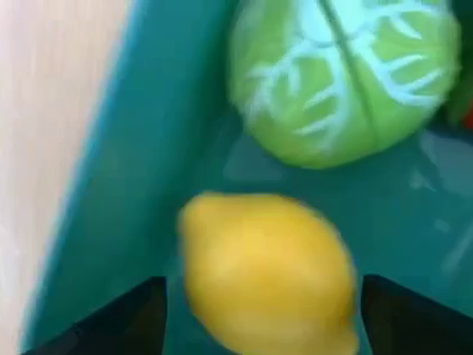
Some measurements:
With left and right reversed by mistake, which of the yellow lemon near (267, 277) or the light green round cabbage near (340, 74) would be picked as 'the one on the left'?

The light green round cabbage.

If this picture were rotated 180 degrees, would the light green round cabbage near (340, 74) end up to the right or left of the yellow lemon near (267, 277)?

Left.

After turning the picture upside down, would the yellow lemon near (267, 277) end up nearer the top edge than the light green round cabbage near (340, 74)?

Yes.

